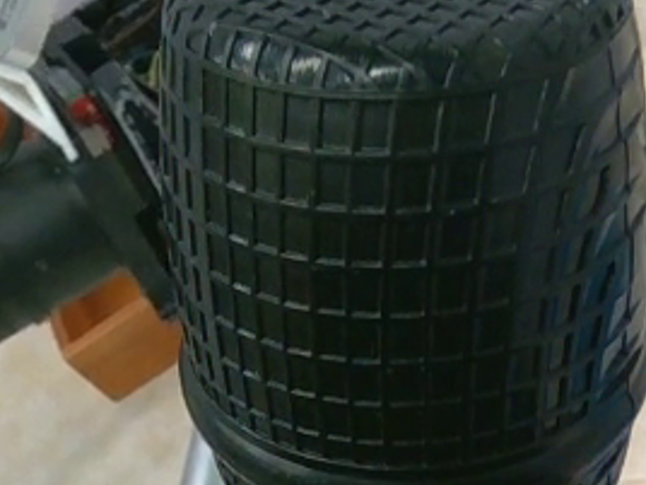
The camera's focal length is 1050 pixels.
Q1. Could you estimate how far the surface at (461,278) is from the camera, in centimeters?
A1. approx. 7.7 cm

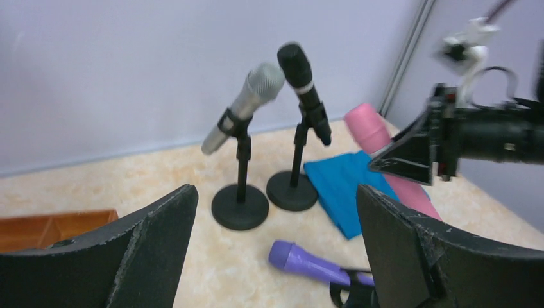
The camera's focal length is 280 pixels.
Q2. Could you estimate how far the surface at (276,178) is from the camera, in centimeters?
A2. approx. 60.8 cm

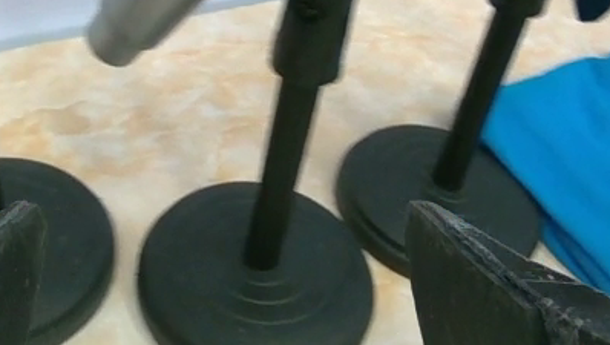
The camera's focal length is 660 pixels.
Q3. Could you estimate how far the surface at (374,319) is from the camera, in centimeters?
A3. approx. 32.5 cm

